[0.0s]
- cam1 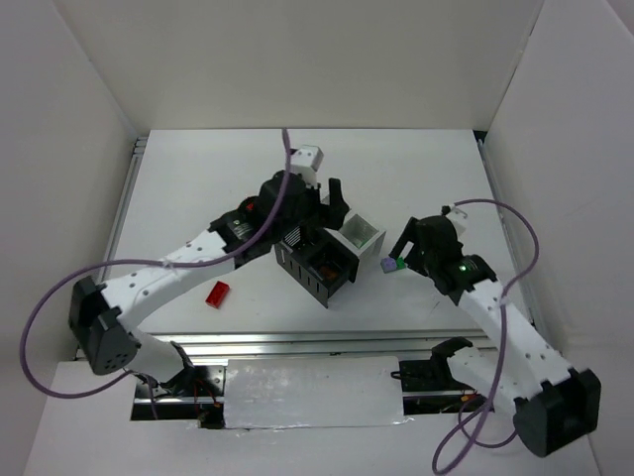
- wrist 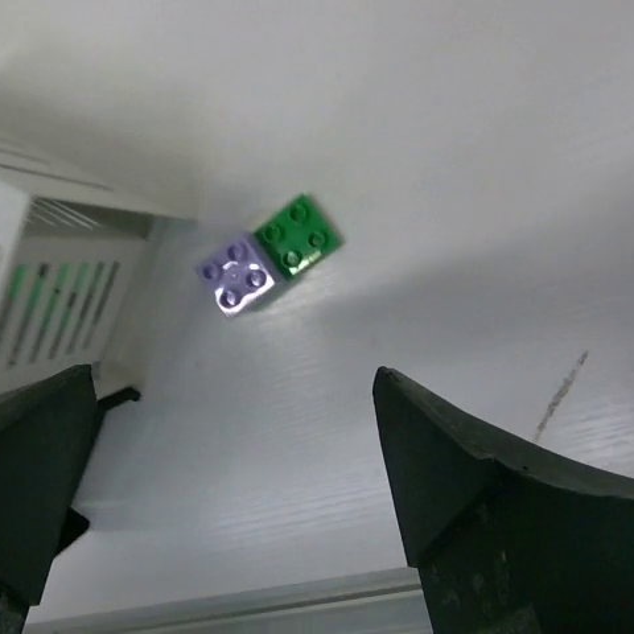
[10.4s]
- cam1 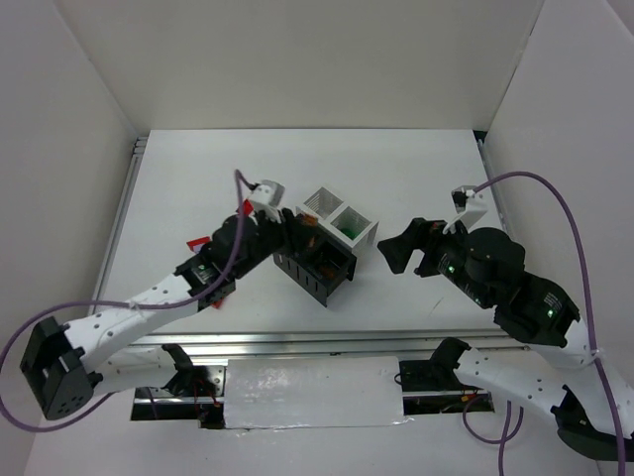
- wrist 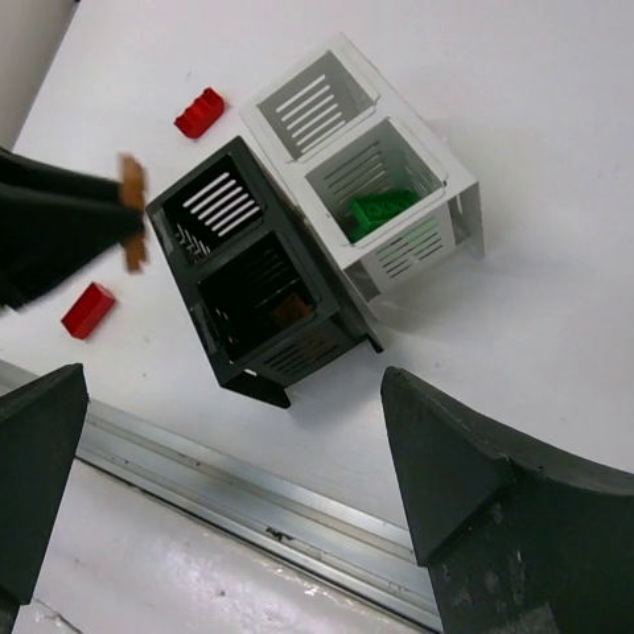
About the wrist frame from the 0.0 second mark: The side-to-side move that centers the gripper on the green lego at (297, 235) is 2.8 centimeters to the right.
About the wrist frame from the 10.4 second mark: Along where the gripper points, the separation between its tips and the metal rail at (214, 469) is 12.8 centimeters.
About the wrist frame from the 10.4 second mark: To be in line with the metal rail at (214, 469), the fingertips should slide 3.2 centimeters to the left.
